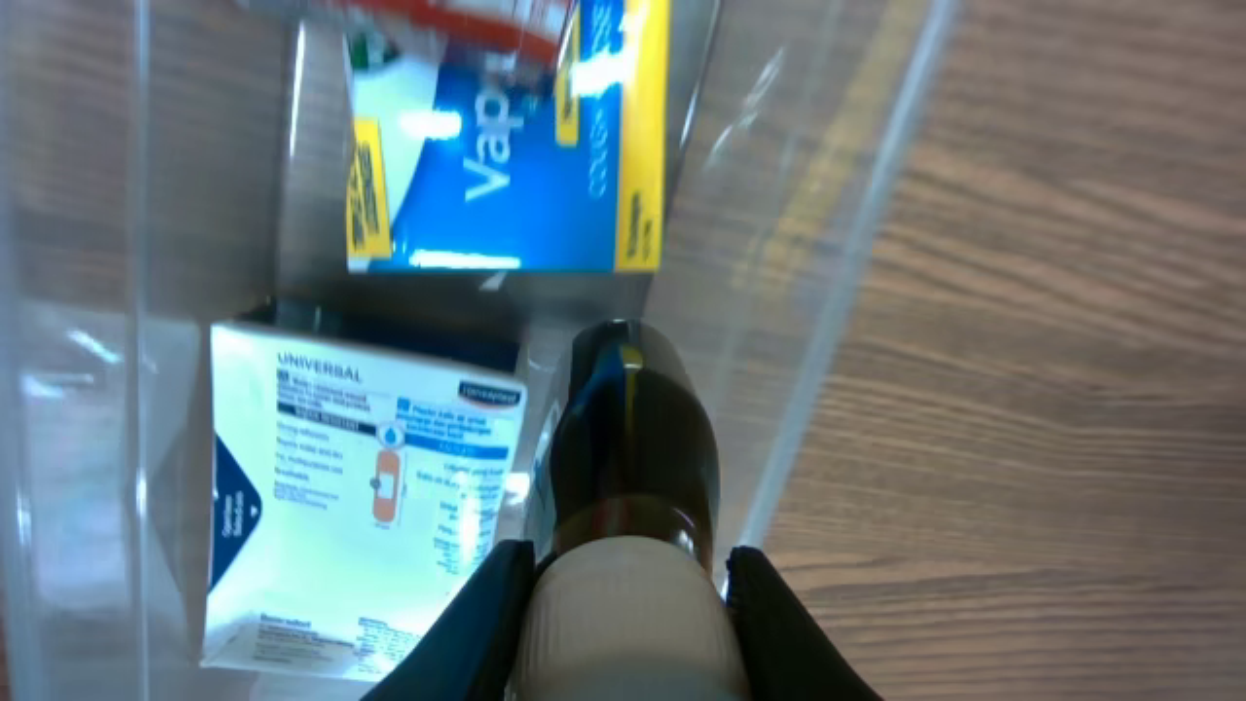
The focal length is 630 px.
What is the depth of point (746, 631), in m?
0.08
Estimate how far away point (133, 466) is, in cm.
20.5
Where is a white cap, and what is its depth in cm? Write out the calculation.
Pixel: (629, 635)
Opposite edges: (526, 619), (729, 619)
Span in the image = 729 - 526 = 203 px
Physical span ≈ 2.5 cm
Distance = focal length * physical span / span in the image = 630 * 2.5 / 203 = 7.8 cm
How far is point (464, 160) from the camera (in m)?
0.15
